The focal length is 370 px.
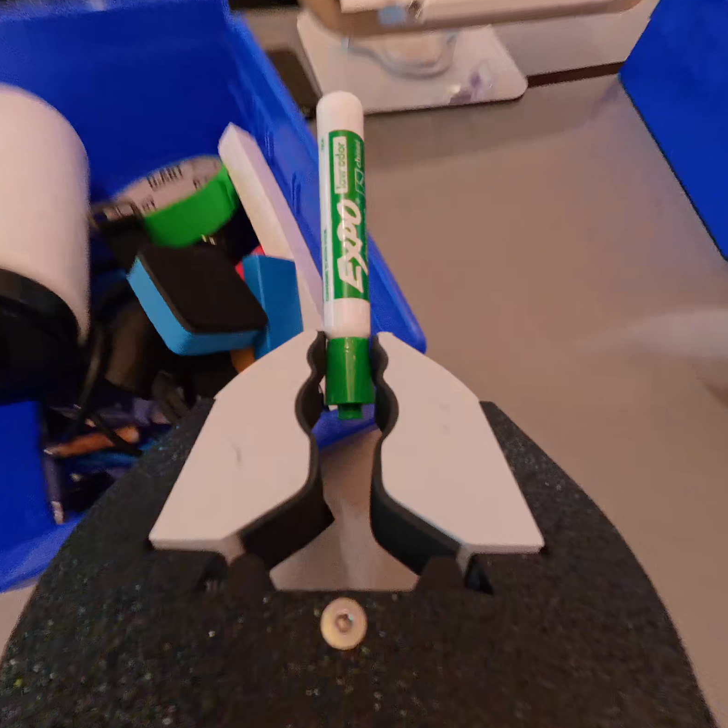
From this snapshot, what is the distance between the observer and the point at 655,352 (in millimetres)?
306

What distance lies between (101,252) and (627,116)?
53.6 cm

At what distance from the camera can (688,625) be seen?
0.752 feet

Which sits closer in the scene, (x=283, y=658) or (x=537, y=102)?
(x=283, y=658)

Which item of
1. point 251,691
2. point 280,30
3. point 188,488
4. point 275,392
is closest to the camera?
point 251,691

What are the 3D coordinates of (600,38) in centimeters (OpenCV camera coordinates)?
(28.9, -40.1, 48.0)

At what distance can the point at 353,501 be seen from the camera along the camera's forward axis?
23.0 centimetres

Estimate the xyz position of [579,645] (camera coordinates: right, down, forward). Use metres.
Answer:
(0.028, 0.038, 0.051)

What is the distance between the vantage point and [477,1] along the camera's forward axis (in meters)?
0.27

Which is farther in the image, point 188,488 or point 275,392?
point 275,392

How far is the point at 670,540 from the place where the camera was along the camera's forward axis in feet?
0.81

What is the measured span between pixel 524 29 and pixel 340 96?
0.49 meters

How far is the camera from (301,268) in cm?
22.4

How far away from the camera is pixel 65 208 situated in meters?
0.19

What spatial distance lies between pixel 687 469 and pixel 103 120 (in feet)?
1.59

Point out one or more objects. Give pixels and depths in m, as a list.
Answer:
- green marker (344, 220): 0.134 m

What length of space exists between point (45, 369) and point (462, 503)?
181mm

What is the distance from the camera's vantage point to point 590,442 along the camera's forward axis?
267 mm
